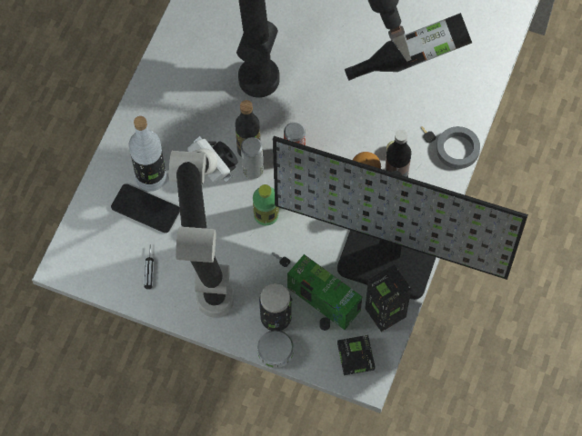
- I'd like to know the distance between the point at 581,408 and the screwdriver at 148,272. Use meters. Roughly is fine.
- about 1.4 meters
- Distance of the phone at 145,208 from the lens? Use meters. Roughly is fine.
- about 3.9 meters
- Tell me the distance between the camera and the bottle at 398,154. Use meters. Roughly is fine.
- about 3.8 meters
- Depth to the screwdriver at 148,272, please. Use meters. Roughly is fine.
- about 3.8 meters
